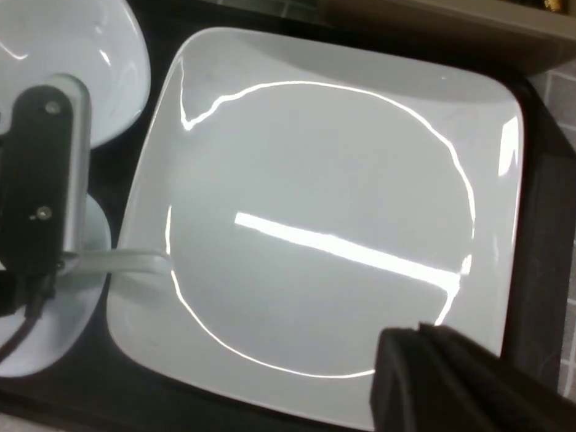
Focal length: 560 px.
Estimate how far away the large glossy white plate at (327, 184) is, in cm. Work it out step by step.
Physical size ≈ 24.2 cm
Edges: (130, 194), (511, 268)
Size in pixels = √((511 - 130)² + (268 - 194)²) = 388 px
Distance = focal length × physical size / size in pixels = 560 × 24.2 / 388 = 34.9 cm
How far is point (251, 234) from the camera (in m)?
0.36
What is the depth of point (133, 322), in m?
0.34
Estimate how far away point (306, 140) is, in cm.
37.8
